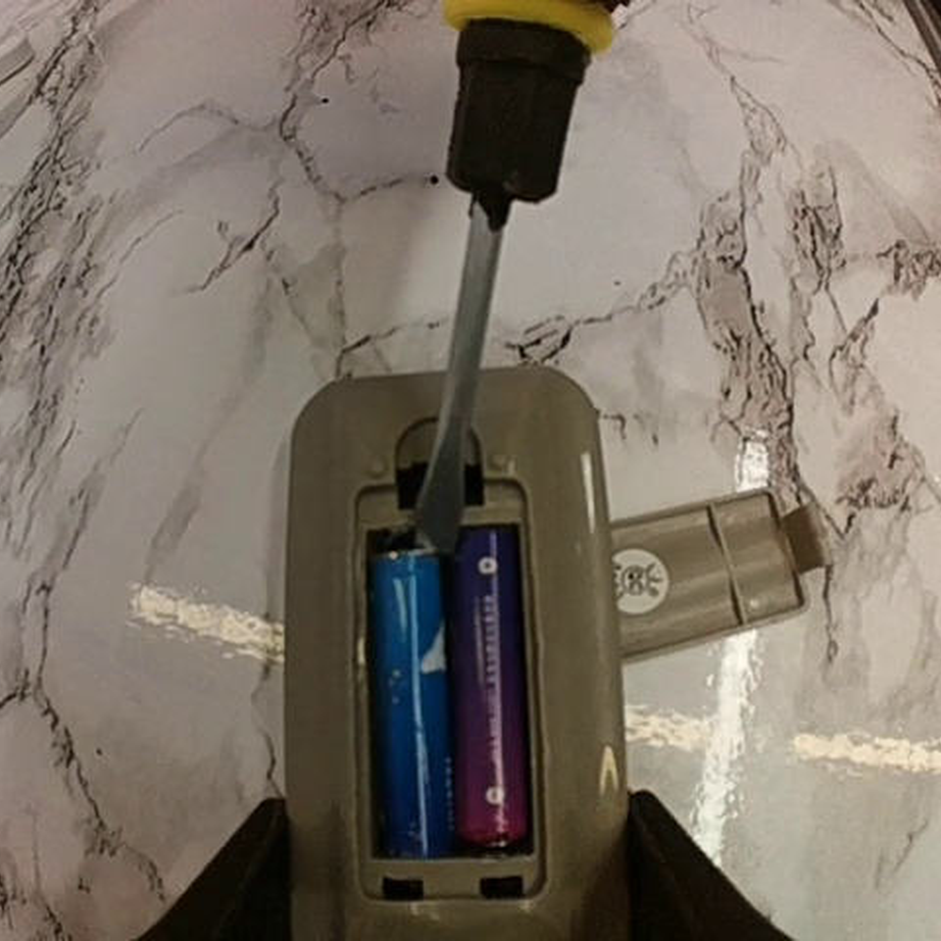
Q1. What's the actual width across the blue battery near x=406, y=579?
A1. 1.0 centimetres

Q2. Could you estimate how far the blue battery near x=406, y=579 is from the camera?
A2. 9.0 centimetres

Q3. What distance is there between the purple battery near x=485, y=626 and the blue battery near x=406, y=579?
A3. 1.2 centimetres

